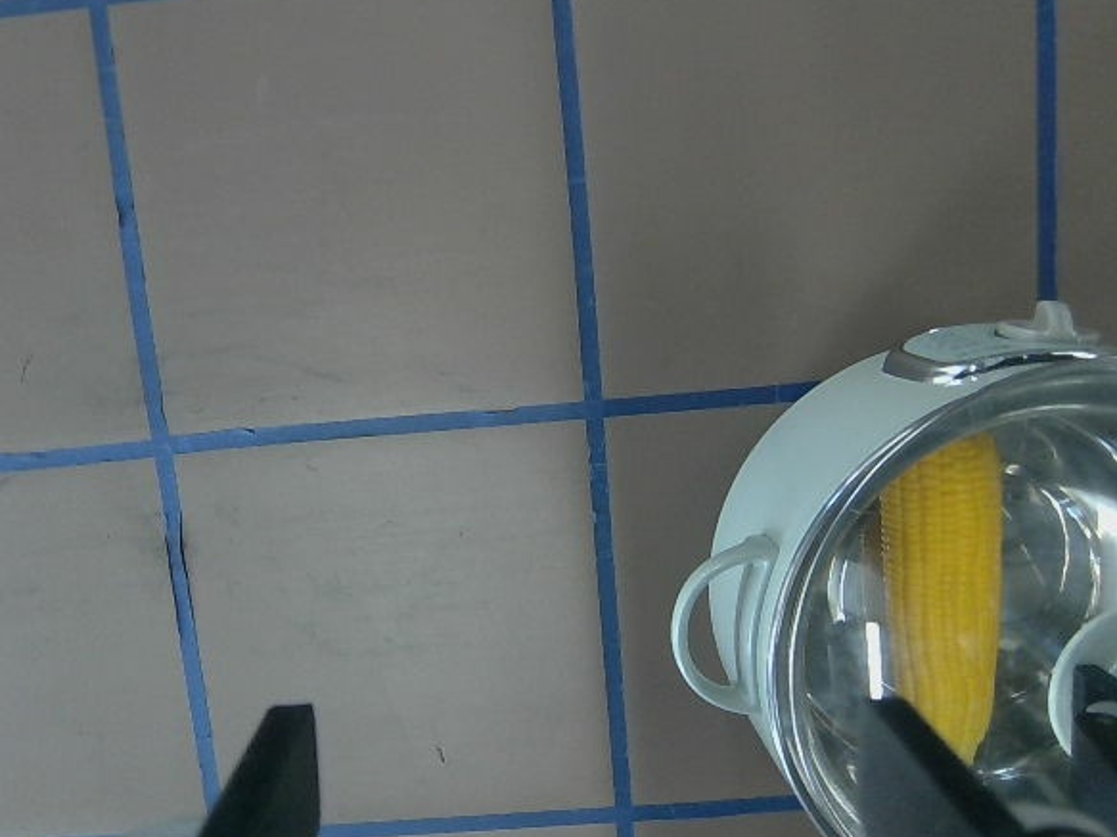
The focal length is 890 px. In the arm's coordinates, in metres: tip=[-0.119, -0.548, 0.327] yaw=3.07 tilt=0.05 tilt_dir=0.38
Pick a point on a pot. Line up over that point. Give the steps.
Pot: pixel (794, 458)
Spot straight below the gripper: (563, 431)
Gap right in the image: about 0.102 m
Gap up in the image: about 0.001 m
Image right, in the arm's axes = (cos(yaw), sin(yaw)) = (cos(3.07), sin(3.07)) = (-0.997, 0.072)
Image up, in the arm's axes = (-sin(yaw), cos(yaw)) = (-0.072, -0.997)
Move = gap right * image right + gap up * image up = 0.102 * (-0.997, 0.072) + 0.001 * (-0.072, -0.997) = (-0.102, 0.006) m
Goal = tip + move = (-0.119, -0.548) + (-0.102, 0.006) = (-0.221, -0.542) m
Length of the move = sqrt((-0.102)^2 + 0.006^2) = 0.102 m
Lined up to begin with (within 0.02 m)? 0.102 >= 0.02, so no
